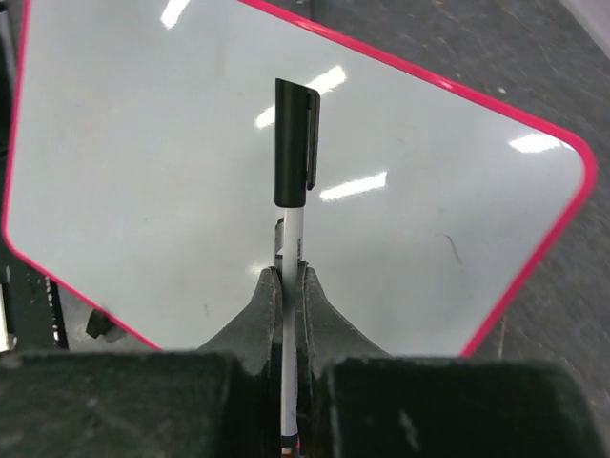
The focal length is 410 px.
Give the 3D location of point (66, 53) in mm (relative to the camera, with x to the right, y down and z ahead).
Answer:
(-189, -139, 320)

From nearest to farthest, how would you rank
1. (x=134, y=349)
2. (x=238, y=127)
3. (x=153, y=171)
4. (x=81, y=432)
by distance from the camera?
(x=81, y=432)
(x=238, y=127)
(x=153, y=171)
(x=134, y=349)

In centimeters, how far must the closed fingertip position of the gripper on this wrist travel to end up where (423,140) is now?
14.1

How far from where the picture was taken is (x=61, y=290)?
1.363 ft

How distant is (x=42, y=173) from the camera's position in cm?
36.3

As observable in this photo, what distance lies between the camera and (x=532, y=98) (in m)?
0.499

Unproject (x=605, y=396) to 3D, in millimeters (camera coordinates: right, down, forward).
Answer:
(277, 154, 381)

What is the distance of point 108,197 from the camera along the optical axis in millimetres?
343

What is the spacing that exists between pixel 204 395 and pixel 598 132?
58.3 centimetres

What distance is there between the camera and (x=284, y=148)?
0.439ft

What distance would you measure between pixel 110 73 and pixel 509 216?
0.981ft

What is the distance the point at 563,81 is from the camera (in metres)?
0.508

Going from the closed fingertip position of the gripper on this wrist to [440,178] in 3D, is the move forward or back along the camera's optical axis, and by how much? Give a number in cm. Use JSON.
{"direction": "forward", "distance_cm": 9.9}

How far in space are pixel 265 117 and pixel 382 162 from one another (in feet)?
0.276

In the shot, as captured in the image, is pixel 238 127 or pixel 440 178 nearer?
pixel 440 178

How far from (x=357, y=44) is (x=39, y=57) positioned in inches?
10.39

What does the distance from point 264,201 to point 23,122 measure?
239 millimetres

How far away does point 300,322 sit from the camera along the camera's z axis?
0.094 meters

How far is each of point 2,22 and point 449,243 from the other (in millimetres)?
638

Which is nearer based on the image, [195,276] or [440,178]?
[440,178]

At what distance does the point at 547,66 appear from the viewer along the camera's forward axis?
0.517 metres

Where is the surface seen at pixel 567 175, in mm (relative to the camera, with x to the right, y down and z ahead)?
(143, -29, 226)

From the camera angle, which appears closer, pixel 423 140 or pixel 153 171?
pixel 423 140

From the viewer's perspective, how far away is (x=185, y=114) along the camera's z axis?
0.297m

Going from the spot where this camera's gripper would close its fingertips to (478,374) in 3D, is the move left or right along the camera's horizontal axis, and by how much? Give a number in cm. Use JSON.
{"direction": "right", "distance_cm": 1.9}

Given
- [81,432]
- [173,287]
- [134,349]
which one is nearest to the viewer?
[81,432]

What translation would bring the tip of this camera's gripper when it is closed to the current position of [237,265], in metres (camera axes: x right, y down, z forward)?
(-0.047, 0.011, 0.166)
